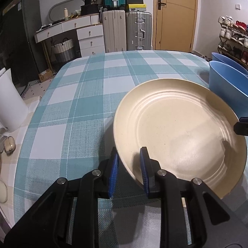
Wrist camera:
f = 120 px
Q: How far does the camera sit from the cream ribbed plate near column 180, row 133 (m)?
A: The camera sees the cream ribbed plate near column 180, row 133 at a depth of 0.18 meters.
Q: By how much does the camera's distance to the surface at column 112, row 77 exceed its distance to the surface at column 188, row 176 (m)?
A: Along the optical axis, the surface at column 112, row 77 is offset behind the surface at column 188, row 176 by 0.21 meters.
Q: How long would a straight line from the surface at column 188, row 176 to the cream ribbed plate near column 180, row 133 be (m)?
A: The estimated distance from the cream ribbed plate near column 180, row 133 to the surface at column 188, row 176 is 0.07 meters.
Q: Determine the distance from the surface at column 90, row 147 to the surface at column 220, row 118. (Unit: m)
A: A string stretched from the surface at column 90, row 147 to the surface at column 220, row 118 would measure 0.26 meters.
Q: how much deeper in the frame is the surface at column 90, row 147 than the surface at column 158, row 151
(Unit: m)
A: The depth of the surface at column 90, row 147 exceeds that of the surface at column 158, row 151 by 0.04 meters.
